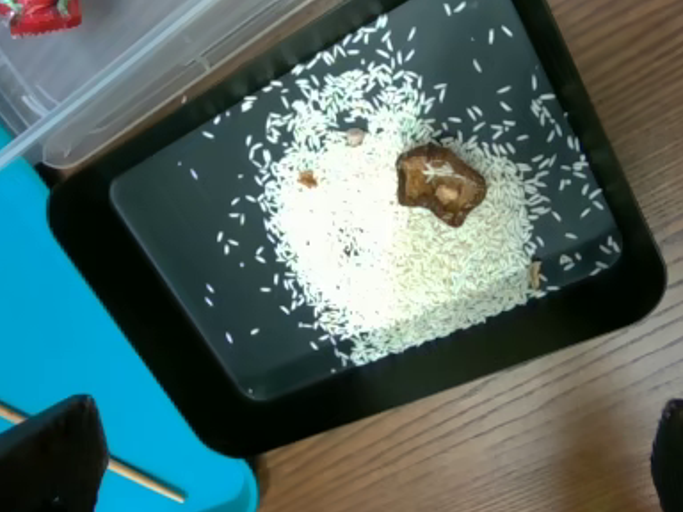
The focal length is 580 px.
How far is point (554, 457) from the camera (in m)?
0.35
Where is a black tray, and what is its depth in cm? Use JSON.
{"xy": [248, 422], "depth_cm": 35.8}
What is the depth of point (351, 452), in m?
0.38
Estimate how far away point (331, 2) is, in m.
0.28
